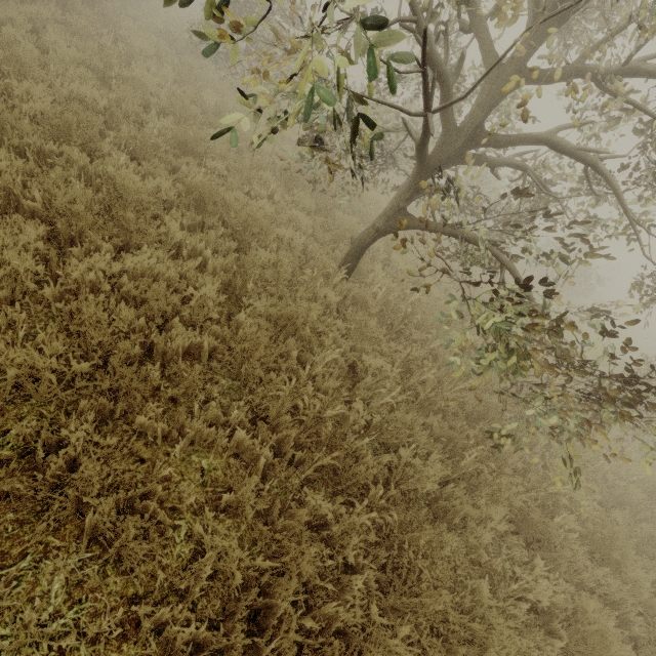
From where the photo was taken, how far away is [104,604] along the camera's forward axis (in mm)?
2082

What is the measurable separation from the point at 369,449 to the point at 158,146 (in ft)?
19.5

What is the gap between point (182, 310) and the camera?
3.72 metres

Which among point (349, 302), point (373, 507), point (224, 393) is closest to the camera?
point (373, 507)

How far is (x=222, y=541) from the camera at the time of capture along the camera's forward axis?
2.05m

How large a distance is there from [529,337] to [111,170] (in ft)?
18.6

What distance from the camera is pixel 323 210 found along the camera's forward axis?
8.03m

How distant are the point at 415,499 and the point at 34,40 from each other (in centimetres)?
1035

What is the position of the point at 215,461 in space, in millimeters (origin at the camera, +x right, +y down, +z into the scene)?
(-1036, 1235, 3027)

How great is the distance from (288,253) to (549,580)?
5.66 metres

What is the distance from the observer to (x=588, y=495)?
538 cm

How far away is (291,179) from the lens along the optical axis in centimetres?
764

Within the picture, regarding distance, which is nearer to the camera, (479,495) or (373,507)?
(373,507)

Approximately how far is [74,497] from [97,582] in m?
0.57

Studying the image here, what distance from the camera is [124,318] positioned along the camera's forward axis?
10.5ft

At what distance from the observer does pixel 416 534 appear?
2965 millimetres

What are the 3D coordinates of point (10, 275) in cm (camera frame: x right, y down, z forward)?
(-314, -52, 325)

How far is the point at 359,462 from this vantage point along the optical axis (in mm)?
3518

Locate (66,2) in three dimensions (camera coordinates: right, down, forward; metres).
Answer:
(-7.32, -9.10, 9.17)

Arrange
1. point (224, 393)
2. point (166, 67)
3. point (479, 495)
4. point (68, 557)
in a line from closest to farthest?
point (68, 557) < point (224, 393) < point (479, 495) < point (166, 67)

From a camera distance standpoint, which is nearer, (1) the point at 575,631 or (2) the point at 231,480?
(2) the point at 231,480

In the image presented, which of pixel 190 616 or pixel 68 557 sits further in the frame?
pixel 68 557

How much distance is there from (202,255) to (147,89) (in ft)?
18.4
